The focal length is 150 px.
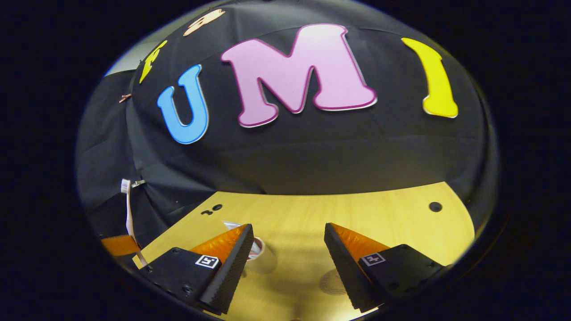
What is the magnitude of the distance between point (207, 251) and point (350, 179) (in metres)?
0.45

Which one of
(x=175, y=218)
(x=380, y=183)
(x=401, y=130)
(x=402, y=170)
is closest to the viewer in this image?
(x=401, y=130)

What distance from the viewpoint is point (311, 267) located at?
240 mm

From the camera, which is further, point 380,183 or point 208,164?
point 208,164

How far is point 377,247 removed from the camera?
0.254ft

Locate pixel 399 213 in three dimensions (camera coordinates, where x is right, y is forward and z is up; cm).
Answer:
(33.5, 30.1, -16.5)

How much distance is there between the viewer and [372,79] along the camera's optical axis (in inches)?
9.24

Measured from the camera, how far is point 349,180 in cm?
43.6

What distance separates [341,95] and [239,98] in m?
0.26

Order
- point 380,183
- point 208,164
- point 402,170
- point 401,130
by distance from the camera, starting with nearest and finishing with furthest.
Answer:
point 401,130
point 402,170
point 380,183
point 208,164

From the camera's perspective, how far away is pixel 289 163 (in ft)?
1.48

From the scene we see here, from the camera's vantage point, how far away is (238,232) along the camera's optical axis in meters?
0.12

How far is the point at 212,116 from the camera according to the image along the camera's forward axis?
0.39 metres

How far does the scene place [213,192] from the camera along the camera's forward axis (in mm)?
695

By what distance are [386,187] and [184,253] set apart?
0.55 metres

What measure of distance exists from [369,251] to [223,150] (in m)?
0.51

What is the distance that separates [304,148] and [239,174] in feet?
0.97

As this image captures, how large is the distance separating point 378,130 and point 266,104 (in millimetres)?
298

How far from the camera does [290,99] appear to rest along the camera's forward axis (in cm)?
31.5

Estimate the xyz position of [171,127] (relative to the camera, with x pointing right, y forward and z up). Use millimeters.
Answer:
(-478, 441, 175)

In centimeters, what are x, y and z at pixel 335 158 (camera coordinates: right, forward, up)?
(14.3, 39.7, 1.8)

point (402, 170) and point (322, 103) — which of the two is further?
point (402, 170)

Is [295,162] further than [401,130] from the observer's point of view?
Yes
